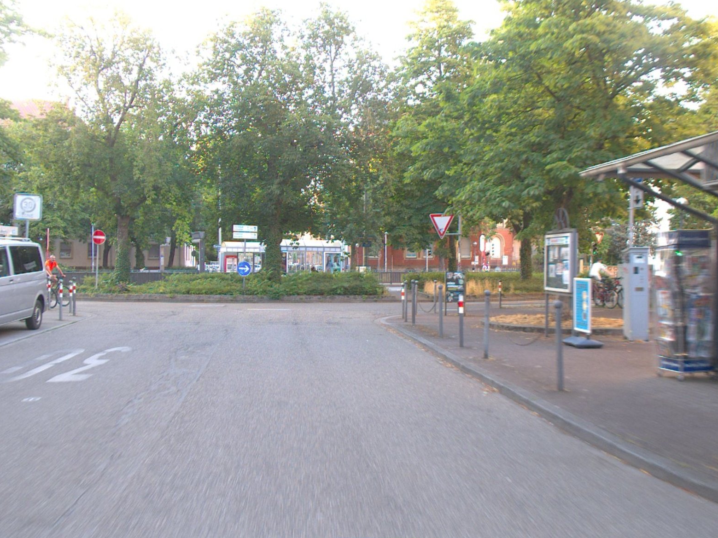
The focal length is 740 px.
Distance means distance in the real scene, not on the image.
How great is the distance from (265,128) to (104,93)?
6580 mm

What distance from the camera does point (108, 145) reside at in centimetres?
3213

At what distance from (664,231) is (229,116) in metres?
25.8

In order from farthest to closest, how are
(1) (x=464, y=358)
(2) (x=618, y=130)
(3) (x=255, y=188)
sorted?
(3) (x=255, y=188) → (2) (x=618, y=130) → (1) (x=464, y=358)

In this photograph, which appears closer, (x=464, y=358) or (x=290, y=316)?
(x=464, y=358)

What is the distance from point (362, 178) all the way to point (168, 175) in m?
8.77

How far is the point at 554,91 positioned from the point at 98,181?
2347 centimetres

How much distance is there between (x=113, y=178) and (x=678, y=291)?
93.2ft

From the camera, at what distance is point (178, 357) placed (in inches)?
457

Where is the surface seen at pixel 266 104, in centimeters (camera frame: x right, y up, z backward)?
(-368, 625, -2948)

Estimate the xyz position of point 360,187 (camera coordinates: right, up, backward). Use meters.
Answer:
(0.06, 3.55, -33.76)

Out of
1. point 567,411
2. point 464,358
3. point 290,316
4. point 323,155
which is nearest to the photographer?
point 567,411

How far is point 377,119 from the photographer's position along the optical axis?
3360cm

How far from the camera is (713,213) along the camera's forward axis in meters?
9.25

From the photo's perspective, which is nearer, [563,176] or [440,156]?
[563,176]

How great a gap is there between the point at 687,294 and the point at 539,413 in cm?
297

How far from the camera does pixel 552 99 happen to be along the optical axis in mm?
17568

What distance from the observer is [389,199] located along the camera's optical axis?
3301 centimetres

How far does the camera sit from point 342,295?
31.2 m

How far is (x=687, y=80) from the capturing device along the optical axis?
562 inches

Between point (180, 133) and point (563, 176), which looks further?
point (180, 133)

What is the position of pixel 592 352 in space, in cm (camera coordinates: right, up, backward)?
(377, -128, -1204)

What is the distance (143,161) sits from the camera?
29.2 metres
